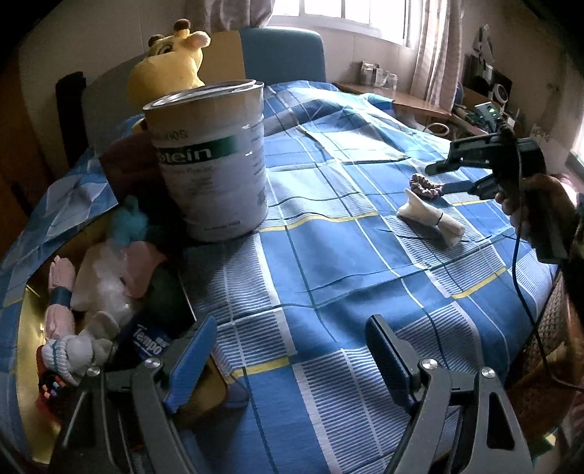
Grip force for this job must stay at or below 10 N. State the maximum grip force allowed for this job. 10 N
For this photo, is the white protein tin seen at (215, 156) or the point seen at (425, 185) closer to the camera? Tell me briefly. The white protein tin, I think.
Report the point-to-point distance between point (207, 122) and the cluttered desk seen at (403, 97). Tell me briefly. Roughly 1357 millimeters in a straight line.
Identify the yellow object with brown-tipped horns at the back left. It looks like a giraffe toy.
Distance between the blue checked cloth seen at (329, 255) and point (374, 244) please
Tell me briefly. Somewhere around 62 millimeters.
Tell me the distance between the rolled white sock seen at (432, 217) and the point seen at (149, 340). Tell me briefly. My estimate is 353 millimeters.
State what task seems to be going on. Small items on the table seem to be getting picked up with grippers, perhaps to be put in the box.
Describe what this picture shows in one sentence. A table covered with a blue checked cloth holds a large tin, a giraffe-like toy and a box of assorted items, while a hand-held gripper reaches in from the right and another gripper's dark jaws show at the bottom.
